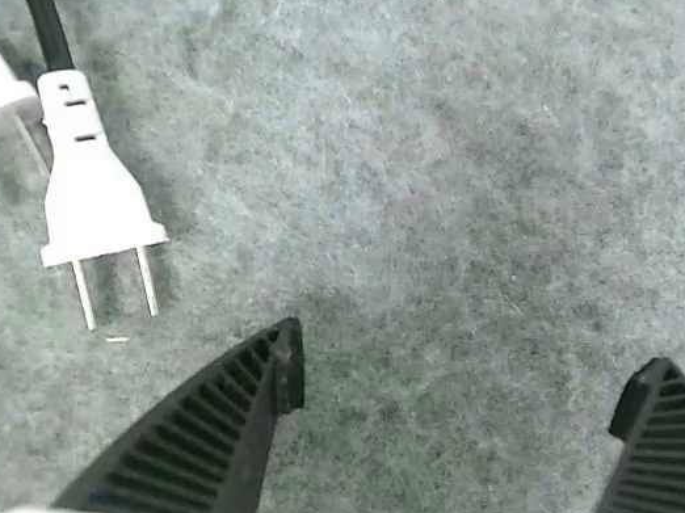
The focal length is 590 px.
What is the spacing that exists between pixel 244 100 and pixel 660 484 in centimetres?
11.7

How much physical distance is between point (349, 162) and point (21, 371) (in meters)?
0.09

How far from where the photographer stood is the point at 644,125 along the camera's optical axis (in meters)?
0.17

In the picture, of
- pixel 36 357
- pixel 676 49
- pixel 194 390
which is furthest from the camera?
pixel 676 49

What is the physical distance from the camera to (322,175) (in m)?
0.15

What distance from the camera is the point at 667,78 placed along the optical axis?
0.565 feet

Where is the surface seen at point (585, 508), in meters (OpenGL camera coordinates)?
(0.062, -0.064, -0.152)

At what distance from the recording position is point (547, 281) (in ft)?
0.51

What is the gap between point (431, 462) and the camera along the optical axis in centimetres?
14.4

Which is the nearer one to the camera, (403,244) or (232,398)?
(232,398)

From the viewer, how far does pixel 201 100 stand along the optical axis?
14.4 cm

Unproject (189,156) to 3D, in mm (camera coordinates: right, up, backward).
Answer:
(-37, 24, -142)

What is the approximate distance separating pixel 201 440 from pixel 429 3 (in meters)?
0.13

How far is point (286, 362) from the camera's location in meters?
0.12

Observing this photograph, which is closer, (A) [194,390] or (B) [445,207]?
(A) [194,390]

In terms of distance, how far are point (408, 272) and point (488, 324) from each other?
0.03 meters

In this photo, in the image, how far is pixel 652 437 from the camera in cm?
9.9

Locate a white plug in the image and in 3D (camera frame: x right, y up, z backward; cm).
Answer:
(91, 198), at (-5.4, 1.2, -12.8)
